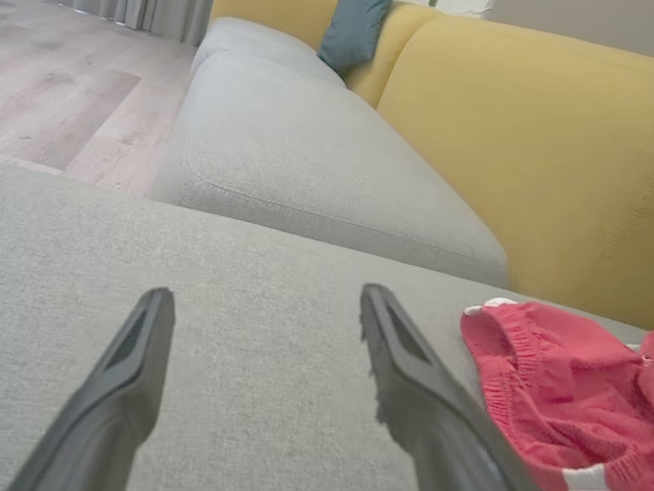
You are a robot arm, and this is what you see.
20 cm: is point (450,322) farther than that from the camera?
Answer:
Yes
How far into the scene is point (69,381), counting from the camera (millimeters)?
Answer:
224 mm
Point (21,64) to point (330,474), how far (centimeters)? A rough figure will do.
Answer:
212 cm
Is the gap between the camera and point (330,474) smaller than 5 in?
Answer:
No
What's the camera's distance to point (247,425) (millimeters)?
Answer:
244 mm
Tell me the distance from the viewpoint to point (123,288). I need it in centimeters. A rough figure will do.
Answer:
30 cm
